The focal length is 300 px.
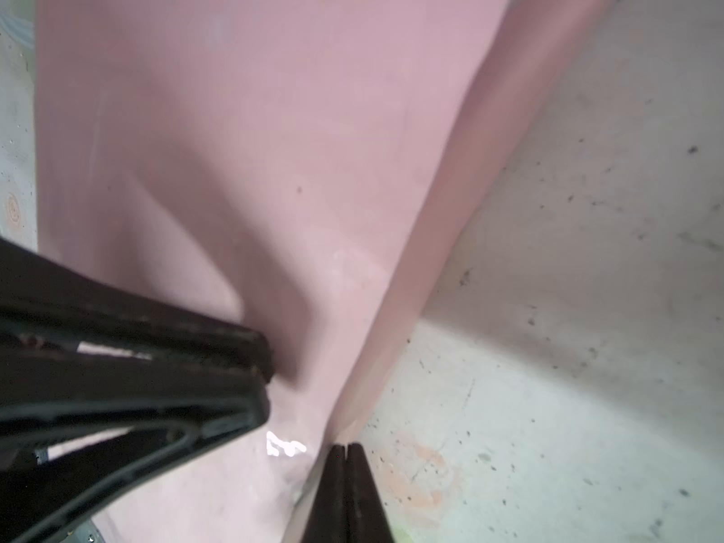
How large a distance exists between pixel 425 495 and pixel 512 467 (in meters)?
0.04

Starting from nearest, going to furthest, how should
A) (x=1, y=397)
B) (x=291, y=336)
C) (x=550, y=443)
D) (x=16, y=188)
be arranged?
(x=1, y=397) < (x=291, y=336) < (x=550, y=443) < (x=16, y=188)

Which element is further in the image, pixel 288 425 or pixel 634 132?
pixel 634 132

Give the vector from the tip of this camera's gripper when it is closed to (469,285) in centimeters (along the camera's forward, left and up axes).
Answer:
(3.0, -4.8, 5.0)

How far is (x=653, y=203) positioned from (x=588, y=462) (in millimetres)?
85

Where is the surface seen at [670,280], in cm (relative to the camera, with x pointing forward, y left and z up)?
(9.7, -9.3, -0.3)

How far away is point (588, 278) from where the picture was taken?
0.10m

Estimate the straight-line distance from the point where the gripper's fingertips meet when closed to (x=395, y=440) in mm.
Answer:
60

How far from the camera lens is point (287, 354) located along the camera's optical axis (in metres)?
0.07

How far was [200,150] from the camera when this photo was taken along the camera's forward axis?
66 mm

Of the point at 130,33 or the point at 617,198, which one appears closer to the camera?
the point at 130,33

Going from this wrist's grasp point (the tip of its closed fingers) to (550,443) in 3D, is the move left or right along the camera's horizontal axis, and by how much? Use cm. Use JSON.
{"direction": "right", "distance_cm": 7.7}

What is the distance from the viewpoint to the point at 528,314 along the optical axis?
0.11 meters

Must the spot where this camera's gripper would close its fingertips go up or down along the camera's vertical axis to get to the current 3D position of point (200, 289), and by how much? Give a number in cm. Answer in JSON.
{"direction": "up", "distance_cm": 5.1}

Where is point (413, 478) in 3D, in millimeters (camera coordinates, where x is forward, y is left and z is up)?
(141, -24, -93)

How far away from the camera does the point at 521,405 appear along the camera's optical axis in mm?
118

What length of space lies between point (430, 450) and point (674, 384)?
0.09 meters

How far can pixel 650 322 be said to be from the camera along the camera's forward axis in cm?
10.0

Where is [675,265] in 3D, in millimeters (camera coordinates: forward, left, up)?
(96, -93, 2)

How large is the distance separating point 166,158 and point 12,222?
430 millimetres

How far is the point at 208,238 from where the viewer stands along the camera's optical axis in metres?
0.07

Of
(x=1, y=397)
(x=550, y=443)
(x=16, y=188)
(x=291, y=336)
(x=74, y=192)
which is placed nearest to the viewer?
(x=1, y=397)

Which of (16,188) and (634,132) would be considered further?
(16,188)

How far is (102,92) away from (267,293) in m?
0.07

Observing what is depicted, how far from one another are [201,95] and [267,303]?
44 millimetres

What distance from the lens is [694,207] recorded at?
9.3cm

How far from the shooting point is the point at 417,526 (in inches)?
5.65
